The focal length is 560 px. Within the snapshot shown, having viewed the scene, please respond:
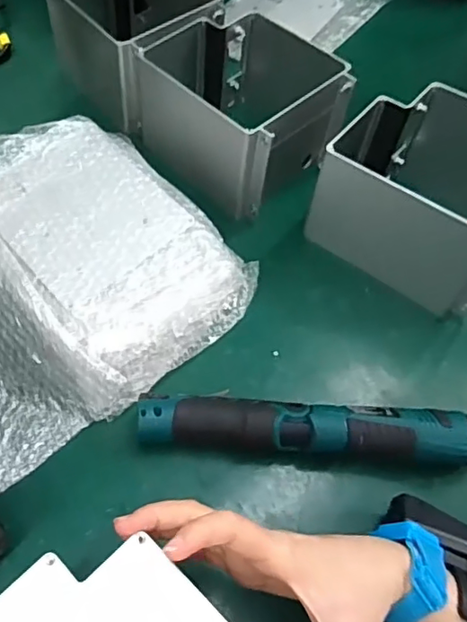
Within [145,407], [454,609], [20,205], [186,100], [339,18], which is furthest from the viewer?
[339,18]

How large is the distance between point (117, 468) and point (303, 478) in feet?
0.460

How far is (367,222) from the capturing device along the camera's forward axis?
0.502m

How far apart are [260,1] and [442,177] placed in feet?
1.079

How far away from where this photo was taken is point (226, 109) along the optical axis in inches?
24.71

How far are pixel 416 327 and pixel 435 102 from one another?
0.769 feet

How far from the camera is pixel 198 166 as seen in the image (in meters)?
0.557

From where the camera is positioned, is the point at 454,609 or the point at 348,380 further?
the point at 348,380

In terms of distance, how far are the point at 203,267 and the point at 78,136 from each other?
174 millimetres

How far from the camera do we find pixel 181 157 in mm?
571

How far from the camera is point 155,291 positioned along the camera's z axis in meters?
0.422

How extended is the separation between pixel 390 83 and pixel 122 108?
30.3 cm

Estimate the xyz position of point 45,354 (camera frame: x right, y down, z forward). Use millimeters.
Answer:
(-146, 34, 410)

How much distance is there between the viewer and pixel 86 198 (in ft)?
1.493

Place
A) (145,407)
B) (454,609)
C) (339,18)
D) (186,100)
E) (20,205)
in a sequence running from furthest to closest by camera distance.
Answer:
(339,18)
(186,100)
(20,205)
(145,407)
(454,609)

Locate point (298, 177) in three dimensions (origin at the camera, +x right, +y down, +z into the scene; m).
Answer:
(0.060, -0.132, 0.587)

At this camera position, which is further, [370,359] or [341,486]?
[370,359]

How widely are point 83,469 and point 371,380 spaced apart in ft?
0.799

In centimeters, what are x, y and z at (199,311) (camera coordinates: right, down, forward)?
(-2.8, 0.1, 43.0)

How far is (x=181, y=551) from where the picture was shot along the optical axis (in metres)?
0.248

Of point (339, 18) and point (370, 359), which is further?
point (339, 18)

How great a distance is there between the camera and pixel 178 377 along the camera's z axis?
1.488 ft

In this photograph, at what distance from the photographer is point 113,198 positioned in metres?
0.455
